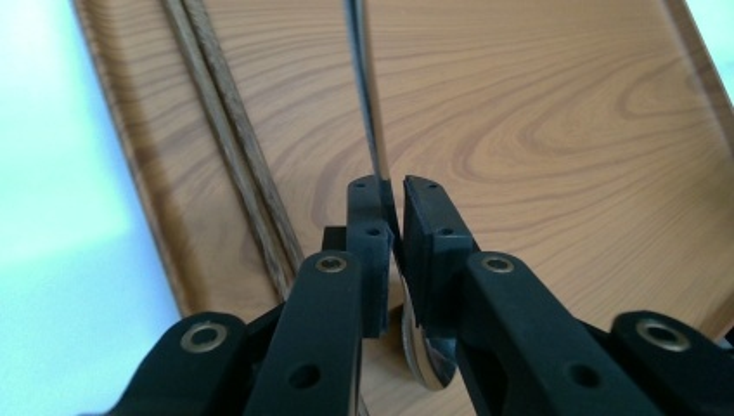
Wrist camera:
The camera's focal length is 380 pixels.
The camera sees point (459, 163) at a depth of 18 cm.
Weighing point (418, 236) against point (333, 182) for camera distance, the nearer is point (418, 236).
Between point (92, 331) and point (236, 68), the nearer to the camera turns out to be point (92, 331).
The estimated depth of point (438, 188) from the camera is 10 cm.
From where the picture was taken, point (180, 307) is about 11 cm away.
